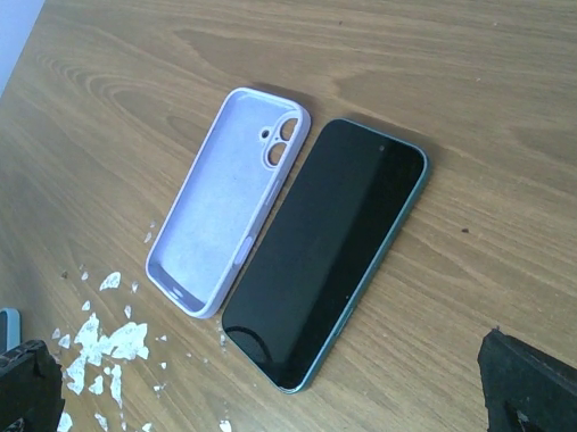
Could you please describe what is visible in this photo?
A phone with a dark screen lies on a brown wood-grain surface, right beside an empty lilac phone case. Irregular pale flakes or patches are scattered towards the lower left. Dark gripper fingers show at the lower left and lower right edges, and part of a small blue-edged object is visible at the left edge.
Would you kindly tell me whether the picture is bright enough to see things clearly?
Yes, it's well lit.
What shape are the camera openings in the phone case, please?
Rounded, roughly circular
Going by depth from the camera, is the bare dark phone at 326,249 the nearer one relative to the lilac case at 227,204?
yes
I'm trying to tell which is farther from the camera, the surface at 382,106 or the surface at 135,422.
surface at 135,422
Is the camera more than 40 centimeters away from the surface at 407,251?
no
